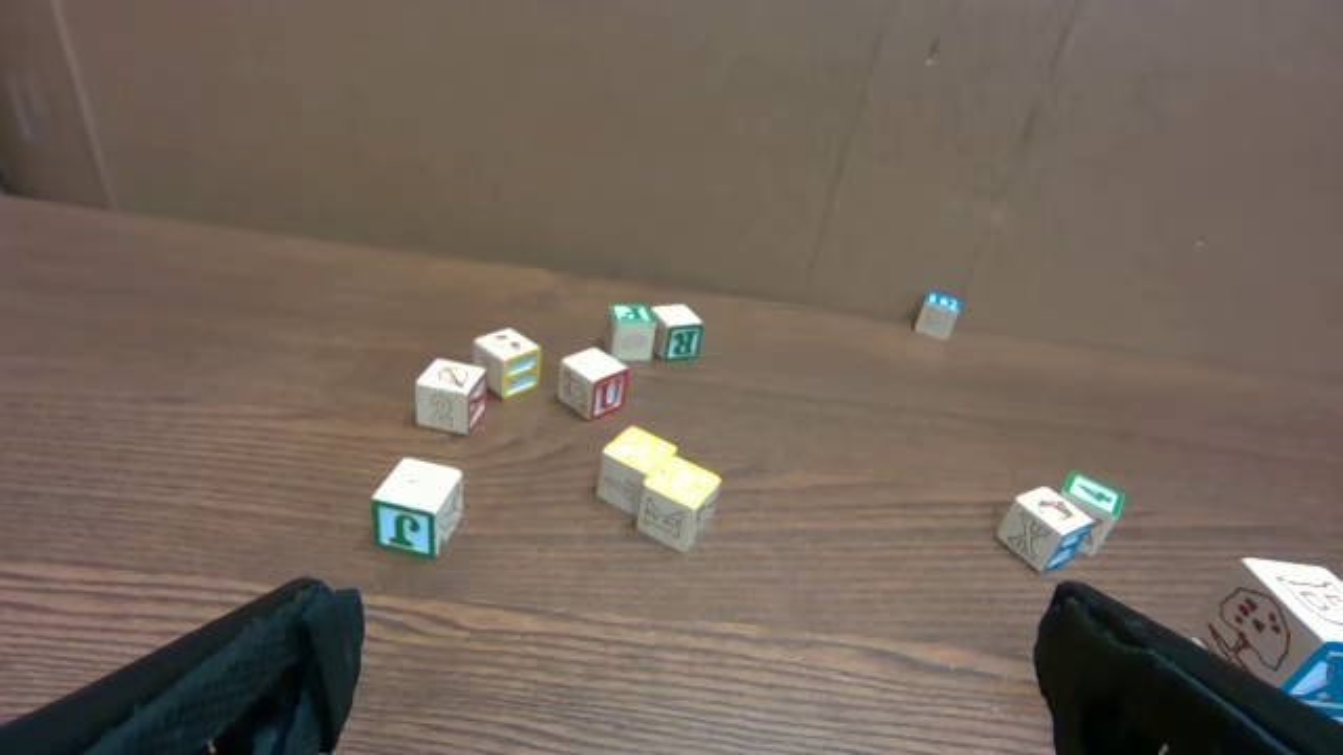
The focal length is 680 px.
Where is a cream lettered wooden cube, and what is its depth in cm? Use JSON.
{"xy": [506, 353], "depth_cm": 41.8}
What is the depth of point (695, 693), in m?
0.27
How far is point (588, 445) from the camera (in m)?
0.40
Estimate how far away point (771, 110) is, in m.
0.55
